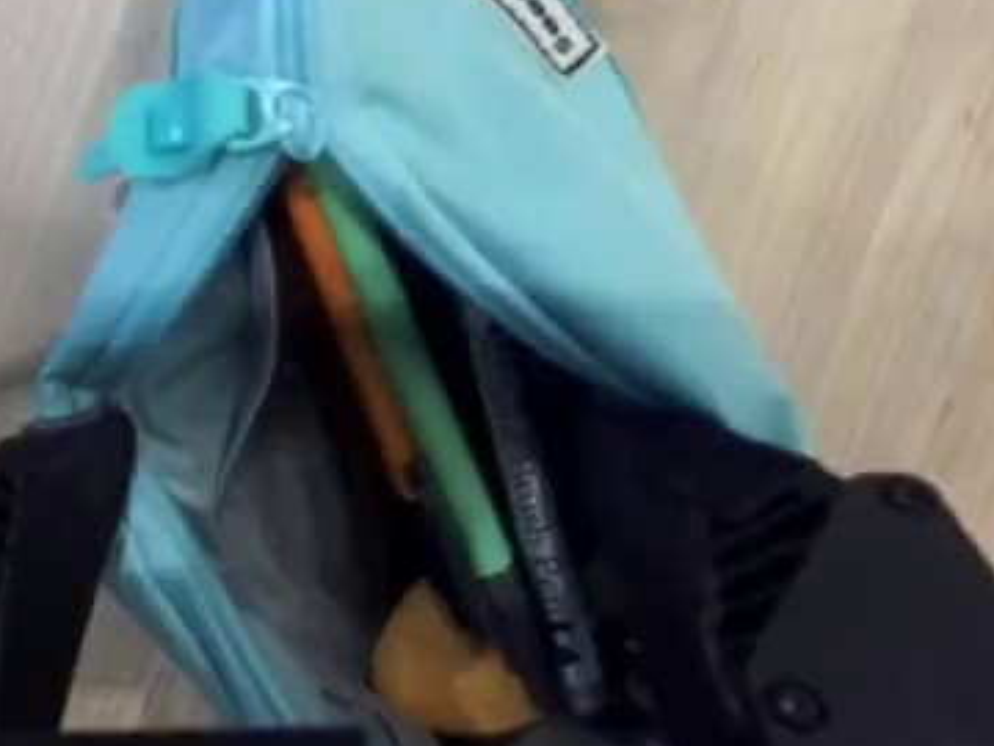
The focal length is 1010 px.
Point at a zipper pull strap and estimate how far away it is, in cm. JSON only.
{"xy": [186, 120], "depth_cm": 18.5}
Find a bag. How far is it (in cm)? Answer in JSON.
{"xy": [396, 59], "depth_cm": 18.7}
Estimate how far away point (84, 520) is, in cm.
18.3
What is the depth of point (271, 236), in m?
0.203
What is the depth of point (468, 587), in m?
0.219
